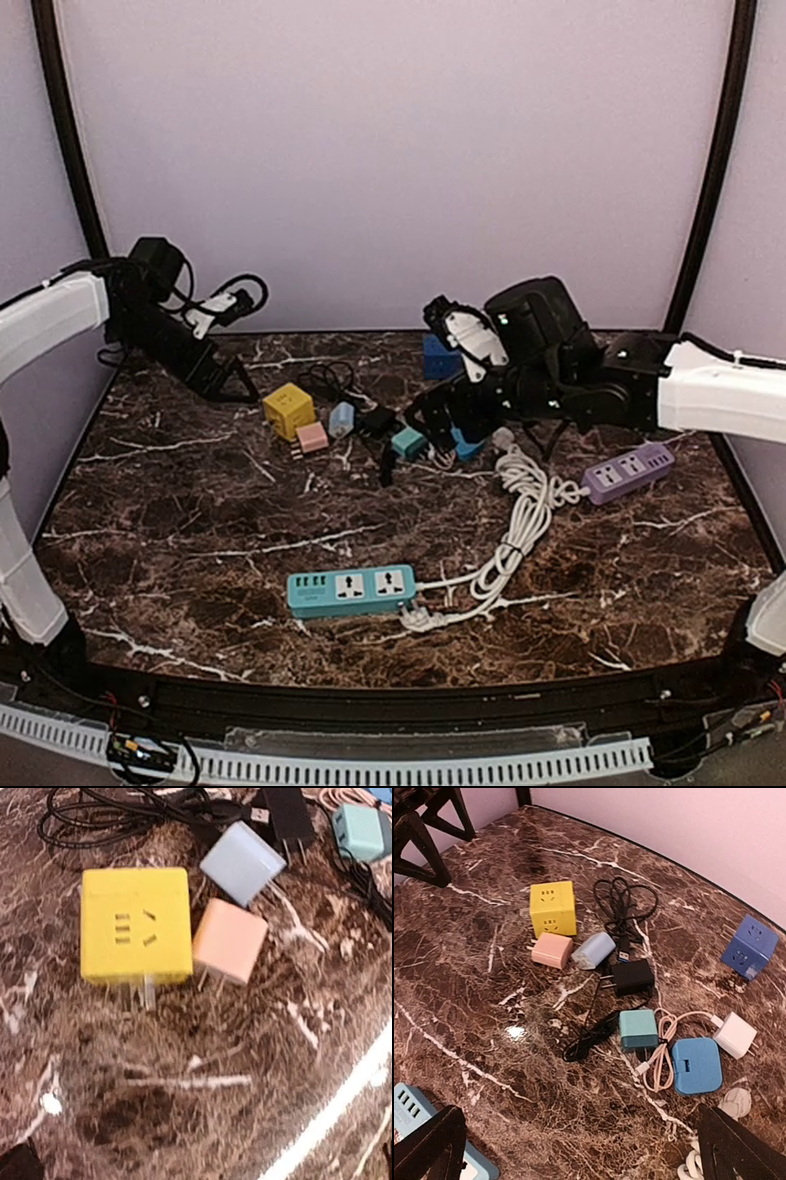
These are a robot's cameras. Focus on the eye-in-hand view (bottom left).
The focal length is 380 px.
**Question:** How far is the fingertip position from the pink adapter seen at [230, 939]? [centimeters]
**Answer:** From the fingertips, the distance to the pink adapter seen at [230, 939] comes to 16 cm.

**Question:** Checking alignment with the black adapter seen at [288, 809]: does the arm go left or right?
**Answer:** From the hand's current position, the black adapter seen at [288, 809] is to the right.

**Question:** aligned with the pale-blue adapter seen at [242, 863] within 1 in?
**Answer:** No

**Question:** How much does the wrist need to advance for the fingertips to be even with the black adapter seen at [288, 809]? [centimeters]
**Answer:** The gripper's remaining advance to be level with the black adapter seen at [288, 809] is 22 cm.

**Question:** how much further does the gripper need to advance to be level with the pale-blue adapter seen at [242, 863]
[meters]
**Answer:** For the fingertips to be even with the pale-blue adapter seen at [242, 863], the arm must advance 0.18 m.

